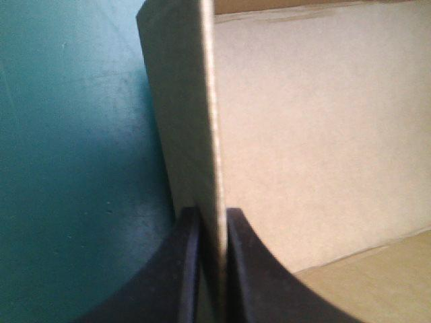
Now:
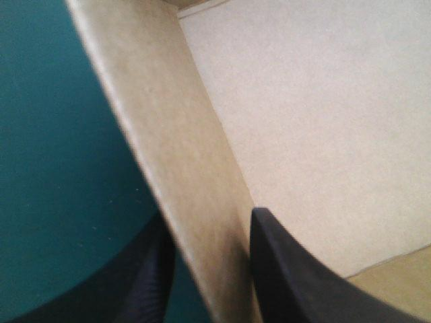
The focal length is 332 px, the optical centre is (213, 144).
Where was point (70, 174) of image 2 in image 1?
[52, 189]
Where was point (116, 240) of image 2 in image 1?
[88, 248]
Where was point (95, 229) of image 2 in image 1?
[70, 238]
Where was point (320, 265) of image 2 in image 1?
on the gripper
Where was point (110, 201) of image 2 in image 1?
[85, 212]
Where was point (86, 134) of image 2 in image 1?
[69, 156]
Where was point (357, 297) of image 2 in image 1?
on the gripper
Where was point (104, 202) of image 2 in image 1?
[80, 214]
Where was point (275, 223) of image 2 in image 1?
on the gripper
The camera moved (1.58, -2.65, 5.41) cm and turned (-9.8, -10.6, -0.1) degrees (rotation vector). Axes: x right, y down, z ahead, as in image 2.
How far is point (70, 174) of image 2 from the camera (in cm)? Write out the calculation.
Match in image 1: (52, 189)
Lens distortion: small
With the camera's turn undone = (52, 189) rotated by (9.8, 10.6, 0.1) degrees = (123, 130)
Shift in x = 123 - 70 = 53 px
Pixels from centre = 123 - 213 = -90 px
Depth = (focal length × move right - pixels from centre × move ahead) / shift = (332 × 1.58 - (-90) × 5.41) / 53 = (524.56 - (-486.9)) / 53 = 1011.46 / 53 = 19.1 cm
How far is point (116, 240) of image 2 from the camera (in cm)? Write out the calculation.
Match in image 1: (88, 248)
Lens distortion: small
With the camera's turn undone = (88, 248) rotated by (9.8, 10.6, 0.1) degrees = (157, 185)
Shift in y = 185 - 240 = -55 px
Pixels from centre = 185 - 144 = 41 px
Depth = (focal length × move down - pixels from centre × move ahead) / shift = (332 × (-2.65) - 41 × 5.41) / (-55) = (-879.8 - 221.81) / (-55) = -1101.61 / (-55) = 20.0 cm
